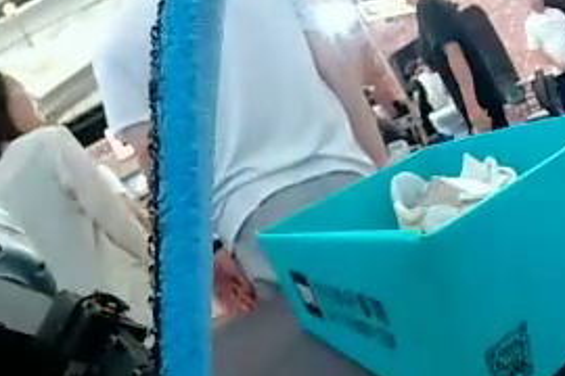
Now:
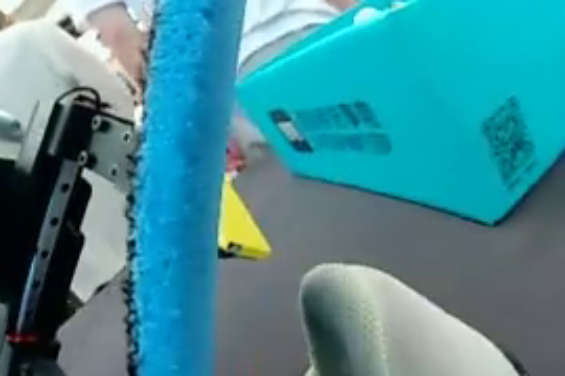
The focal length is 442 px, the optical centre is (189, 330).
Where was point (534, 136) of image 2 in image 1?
[536, 358]
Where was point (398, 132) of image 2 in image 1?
[405, 337]
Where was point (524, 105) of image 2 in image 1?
[532, 328]
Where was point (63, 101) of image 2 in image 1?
[84, 304]
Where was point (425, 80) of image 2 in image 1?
[441, 303]
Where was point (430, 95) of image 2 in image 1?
[442, 317]
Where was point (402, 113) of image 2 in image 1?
[413, 323]
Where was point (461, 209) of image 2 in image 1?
out of view
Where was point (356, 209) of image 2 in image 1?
out of view
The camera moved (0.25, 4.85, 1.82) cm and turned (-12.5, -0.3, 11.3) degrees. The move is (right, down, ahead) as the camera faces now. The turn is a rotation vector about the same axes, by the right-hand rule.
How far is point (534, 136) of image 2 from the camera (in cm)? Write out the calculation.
In image 1: (536, 358)
Lens distortion: too large to triangulate
Estimated depth ≈ 19.6 cm
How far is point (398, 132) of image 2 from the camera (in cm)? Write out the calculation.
In image 1: (405, 337)
Lens distortion: too large to triangulate
Estimated depth ≈ 24.9 cm
